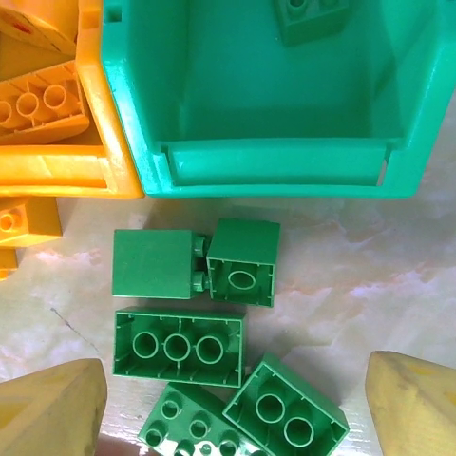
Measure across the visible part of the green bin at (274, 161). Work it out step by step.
Physical size ≈ 12.0 cm
Edge pixels: (113, 99), (450, 99)
Size in the image = 450 − 113 = 337 px
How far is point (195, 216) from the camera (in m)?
0.20
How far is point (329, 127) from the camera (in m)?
0.19
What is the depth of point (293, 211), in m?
0.20
